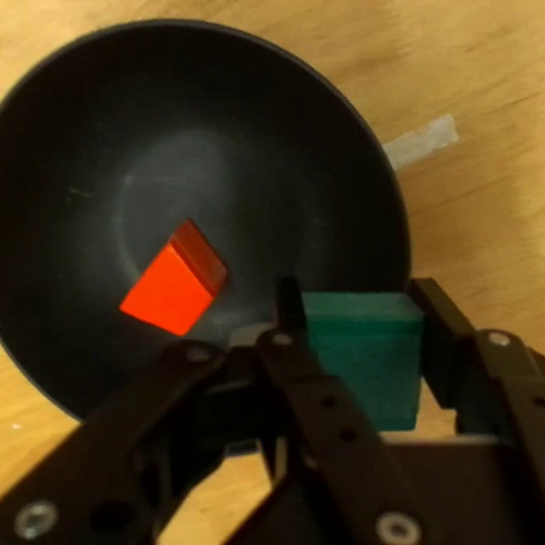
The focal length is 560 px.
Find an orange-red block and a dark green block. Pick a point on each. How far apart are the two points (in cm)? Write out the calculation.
Orange-red block: at (170, 291), depth ≈ 25.2 cm
Dark green block: at (367, 367), depth ≈ 15.1 cm
Difference in the image plane ≈ 7.2 cm
Depth difference = 25.2 - 15.1 = 10.1 cm
Straight-line distance = √(difference in the image plane² + depth difference²) = √(7.2² + 10.1²) = 12.4 cm
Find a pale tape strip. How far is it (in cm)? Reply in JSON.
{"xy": [425, 141], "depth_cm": 24.7}
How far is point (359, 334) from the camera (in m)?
0.148
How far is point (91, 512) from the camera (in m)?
0.079
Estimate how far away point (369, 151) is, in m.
0.193
